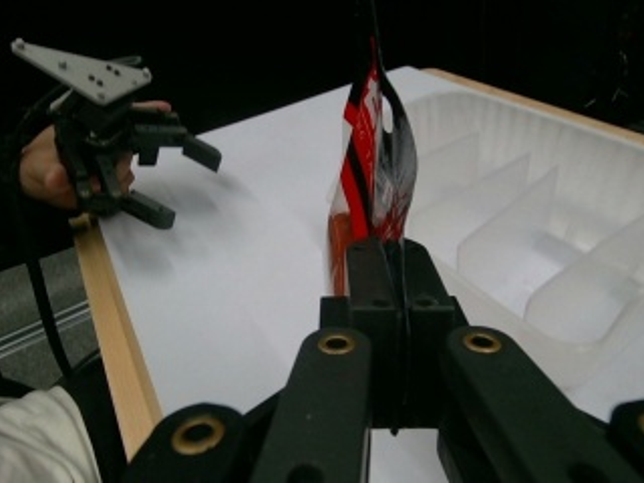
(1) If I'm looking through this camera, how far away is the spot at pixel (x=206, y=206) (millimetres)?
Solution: About 451 mm.
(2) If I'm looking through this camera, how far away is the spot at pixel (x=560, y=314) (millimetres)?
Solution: About 264 mm.
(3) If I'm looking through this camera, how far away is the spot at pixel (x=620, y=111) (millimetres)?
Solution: About 1780 mm.
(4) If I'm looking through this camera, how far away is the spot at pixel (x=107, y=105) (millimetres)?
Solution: About 358 mm.
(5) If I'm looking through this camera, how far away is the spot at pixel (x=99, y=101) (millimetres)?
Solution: About 347 mm.
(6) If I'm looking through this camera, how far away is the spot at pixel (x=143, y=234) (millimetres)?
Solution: About 426 mm.
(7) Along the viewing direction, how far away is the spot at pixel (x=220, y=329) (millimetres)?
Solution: About 324 mm.
